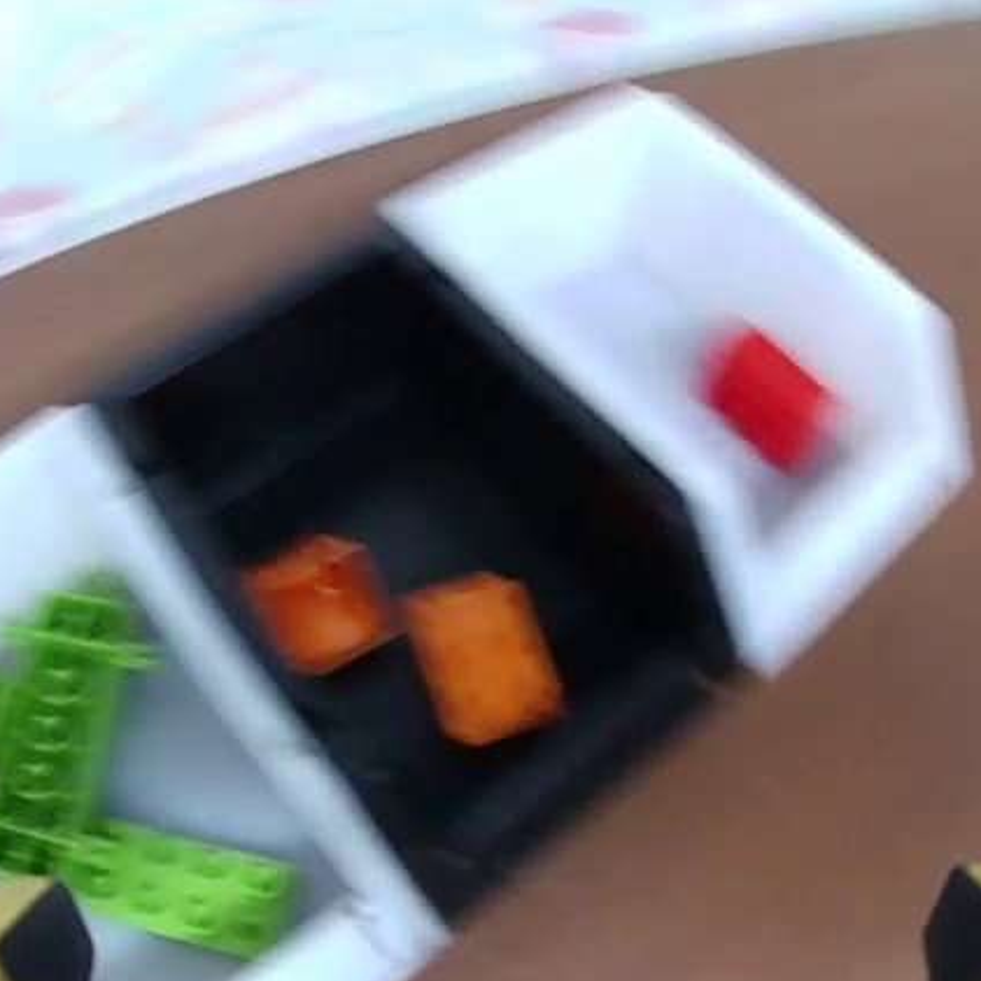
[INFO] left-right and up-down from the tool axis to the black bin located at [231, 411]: 8.1 cm to the left, 3.5 cm down
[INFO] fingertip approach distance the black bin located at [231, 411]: 22.7 cm
